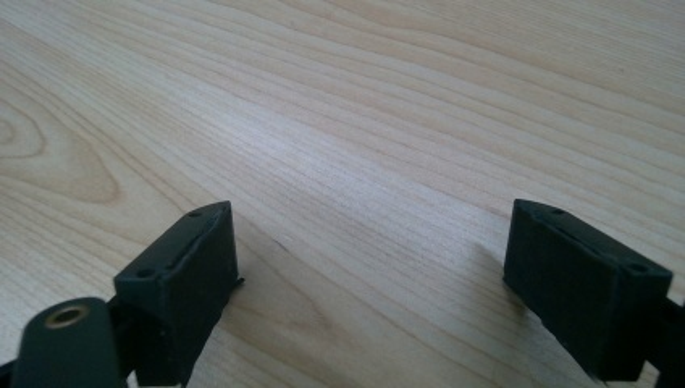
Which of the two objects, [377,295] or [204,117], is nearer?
[377,295]

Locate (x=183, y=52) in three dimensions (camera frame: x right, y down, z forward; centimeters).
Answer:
(-6.8, -6.0, 14.9)

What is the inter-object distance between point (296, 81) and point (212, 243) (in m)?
0.088

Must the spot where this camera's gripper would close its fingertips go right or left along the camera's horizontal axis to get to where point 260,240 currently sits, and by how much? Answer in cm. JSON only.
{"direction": "left", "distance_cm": 3.4}

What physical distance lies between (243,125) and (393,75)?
6.4 centimetres

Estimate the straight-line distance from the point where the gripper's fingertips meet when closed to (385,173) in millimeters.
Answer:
18

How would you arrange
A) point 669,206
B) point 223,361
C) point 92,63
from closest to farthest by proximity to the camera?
point 223,361 < point 669,206 < point 92,63

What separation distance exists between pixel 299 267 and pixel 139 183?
62 mm

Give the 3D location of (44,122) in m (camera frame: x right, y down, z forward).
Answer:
(-0.111, -0.027, 0.131)

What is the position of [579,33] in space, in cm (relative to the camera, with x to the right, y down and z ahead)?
(10.8, -7.3, 15.8)

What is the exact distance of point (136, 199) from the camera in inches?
4.56

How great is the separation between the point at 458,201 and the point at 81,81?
15.4 centimetres

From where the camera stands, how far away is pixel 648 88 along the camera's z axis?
0.144 m

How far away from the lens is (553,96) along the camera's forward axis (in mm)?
141

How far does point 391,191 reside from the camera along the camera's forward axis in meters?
0.120

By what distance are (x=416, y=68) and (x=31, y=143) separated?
0.488ft

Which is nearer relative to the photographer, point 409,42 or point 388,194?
point 388,194

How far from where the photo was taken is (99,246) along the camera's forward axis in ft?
0.354

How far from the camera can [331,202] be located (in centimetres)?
11.7

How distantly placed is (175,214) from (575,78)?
0.165 metres

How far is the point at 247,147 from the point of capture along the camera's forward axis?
0.413 feet

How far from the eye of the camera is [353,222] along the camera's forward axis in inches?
4.48

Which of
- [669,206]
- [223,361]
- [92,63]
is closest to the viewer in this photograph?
[223,361]

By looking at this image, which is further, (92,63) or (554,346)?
(92,63)

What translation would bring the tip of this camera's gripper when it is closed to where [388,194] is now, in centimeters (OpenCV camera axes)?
(0.7, -0.6, 0.7)

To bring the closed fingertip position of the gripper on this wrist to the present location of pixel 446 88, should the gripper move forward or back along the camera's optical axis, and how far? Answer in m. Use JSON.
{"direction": "forward", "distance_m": 0.030}

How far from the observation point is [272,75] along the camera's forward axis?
14.4 centimetres
